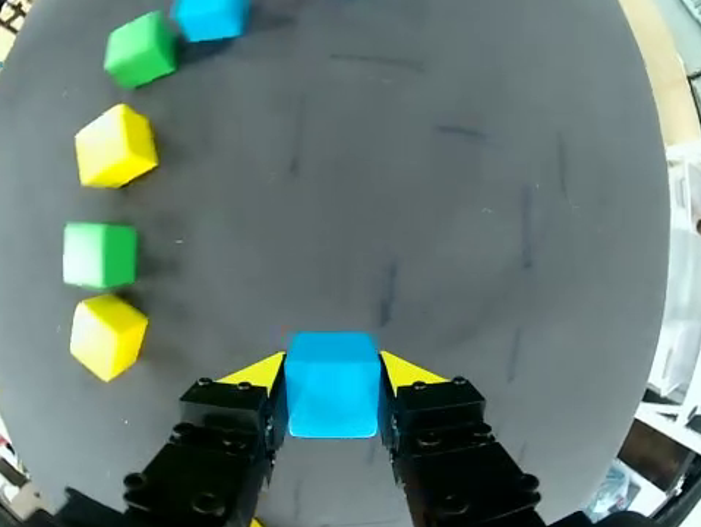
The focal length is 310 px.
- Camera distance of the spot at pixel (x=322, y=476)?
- About 155 mm
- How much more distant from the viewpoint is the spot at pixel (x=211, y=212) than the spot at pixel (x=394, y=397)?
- About 58 mm
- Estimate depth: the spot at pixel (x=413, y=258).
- About 148 mm
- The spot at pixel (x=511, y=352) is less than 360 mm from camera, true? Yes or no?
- Yes
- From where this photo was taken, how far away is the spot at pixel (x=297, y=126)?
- About 137 mm
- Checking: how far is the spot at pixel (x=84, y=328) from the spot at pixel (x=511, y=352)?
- About 228 mm
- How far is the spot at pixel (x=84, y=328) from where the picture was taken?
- About 107 mm
